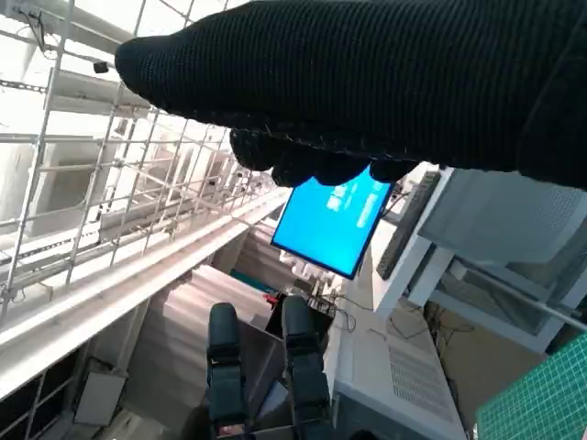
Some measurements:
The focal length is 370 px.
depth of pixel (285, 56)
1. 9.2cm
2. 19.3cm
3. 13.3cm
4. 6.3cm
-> 4.
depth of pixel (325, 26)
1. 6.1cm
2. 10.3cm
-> 1.
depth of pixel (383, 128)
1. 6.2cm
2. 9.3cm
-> 1.
